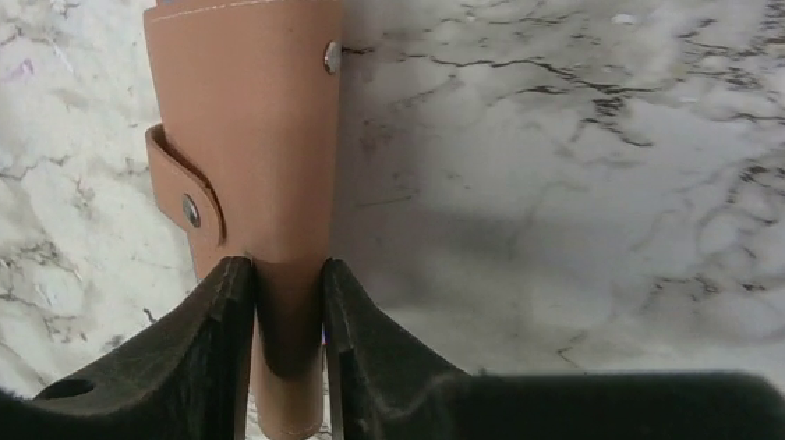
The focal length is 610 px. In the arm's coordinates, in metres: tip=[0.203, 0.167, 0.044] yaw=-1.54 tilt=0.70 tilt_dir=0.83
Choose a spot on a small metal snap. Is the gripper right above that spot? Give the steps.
Small metal snap: at (188, 202)
Where the gripper would land: (287, 269)
Gap right in the picture ≈ -0.035 m
Gap up in the picture ≈ 0.009 m
Picture right, in the arm's axes = (cos(yaw), sin(yaw)) = (cos(-1.54), sin(-1.54)) = (0.031, -1.000)
Picture up, in the arm's axes = (-sin(yaw), cos(yaw)) = (1.000, 0.031)
Move = gap right × picture right + gap up × picture up = -0.035 × (0.031, -1.000) + 0.009 × (1.000, 0.031) = (0.008, 0.035) m
Target = tip + move = (0.203, 0.167) + (0.008, 0.035) = (0.211, 0.202) m
Length of the move = √(0.008² + 0.035²) = 0.036 m
Lined up (within 0.02 m)? 0.036 ≥ 0.02, so no
